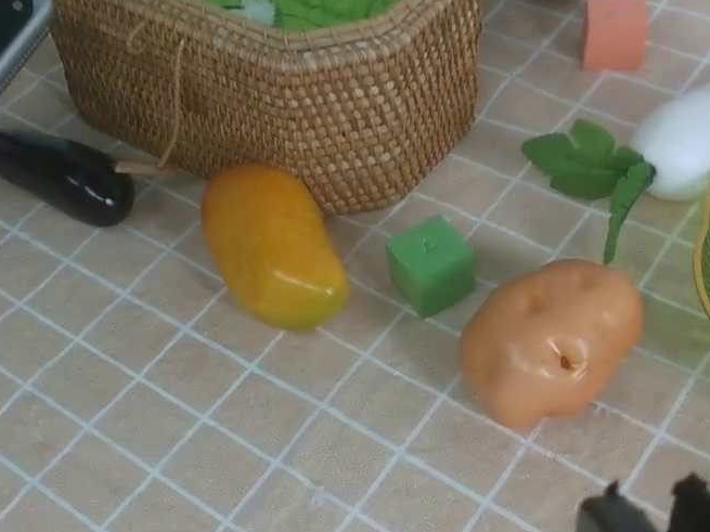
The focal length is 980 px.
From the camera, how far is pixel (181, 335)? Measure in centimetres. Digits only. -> 54.5
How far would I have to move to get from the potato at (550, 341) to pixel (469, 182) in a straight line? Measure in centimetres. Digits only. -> 17.4
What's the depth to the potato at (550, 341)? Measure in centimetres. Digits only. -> 46.1
